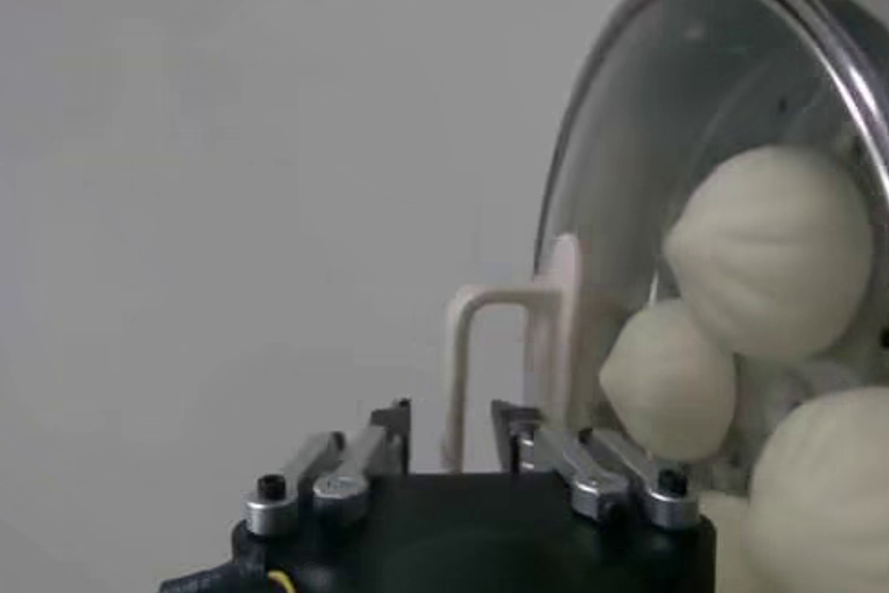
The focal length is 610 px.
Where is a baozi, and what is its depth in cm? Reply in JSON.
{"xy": [770, 242], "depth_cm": 19.6}
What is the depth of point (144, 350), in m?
0.515
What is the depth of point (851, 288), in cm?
19.2
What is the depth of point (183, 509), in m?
0.533
